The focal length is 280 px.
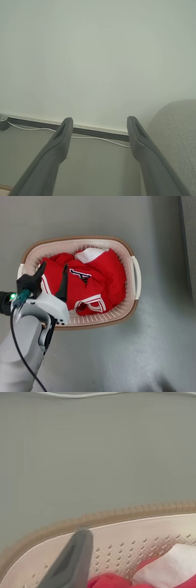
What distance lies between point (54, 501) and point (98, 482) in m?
0.076

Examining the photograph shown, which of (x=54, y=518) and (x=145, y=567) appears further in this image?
(x=54, y=518)

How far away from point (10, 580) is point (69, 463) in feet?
0.945

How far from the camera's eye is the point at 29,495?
0.454m

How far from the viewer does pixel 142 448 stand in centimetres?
52.3

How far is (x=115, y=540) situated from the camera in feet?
0.918

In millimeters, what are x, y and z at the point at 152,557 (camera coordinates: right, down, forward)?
(62, 76, 308)

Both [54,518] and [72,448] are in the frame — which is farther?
[72,448]

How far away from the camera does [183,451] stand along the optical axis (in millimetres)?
523

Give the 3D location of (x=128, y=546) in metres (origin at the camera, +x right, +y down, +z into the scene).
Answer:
(0.033, 0.060, 0.297)

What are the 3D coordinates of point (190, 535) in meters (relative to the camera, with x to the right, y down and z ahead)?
(0.102, 0.049, 0.293)

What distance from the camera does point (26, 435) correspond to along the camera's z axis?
52.6cm

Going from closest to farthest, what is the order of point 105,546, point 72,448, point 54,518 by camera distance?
point 105,546
point 54,518
point 72,448

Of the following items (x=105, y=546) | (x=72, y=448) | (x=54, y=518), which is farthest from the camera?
(x=72, y=448)

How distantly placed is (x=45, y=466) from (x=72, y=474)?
0.145 feet

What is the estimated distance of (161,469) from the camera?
0.495 metres

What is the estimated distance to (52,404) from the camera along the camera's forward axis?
0.576m

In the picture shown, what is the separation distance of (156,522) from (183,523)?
0.102 feet

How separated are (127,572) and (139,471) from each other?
0.206 meters

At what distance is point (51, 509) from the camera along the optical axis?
0.441 meters

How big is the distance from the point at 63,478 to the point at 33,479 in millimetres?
45

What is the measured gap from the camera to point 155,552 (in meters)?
0.313

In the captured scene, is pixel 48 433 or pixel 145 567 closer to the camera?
pixel 145 567
